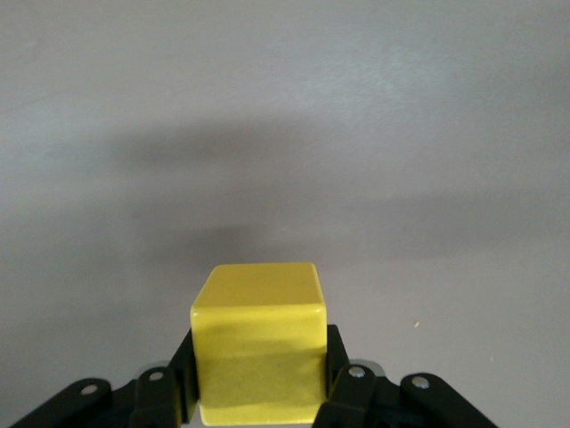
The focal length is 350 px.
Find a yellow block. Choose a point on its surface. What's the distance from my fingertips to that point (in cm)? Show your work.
Where the fingertips would meet: pixel (264, 341), depth ≈ 16.4 cm
Yellow block: pixel (258, 316), depth ≈ 12.3 cm
Forward = object depth - fingertip depth = 12.3 - 16.4 = -4.1 cm
Right of the fingertips ≈ 0.1 cm
Down from the fingertips ≈ -2.4 cm
Distance = √(forward² + right² + down²) = √((-4.1)² + 0.1² + (-2.4)²) = 4.8 cm
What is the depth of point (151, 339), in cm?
30.3
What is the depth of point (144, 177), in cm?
26.5
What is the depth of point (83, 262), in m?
0.284
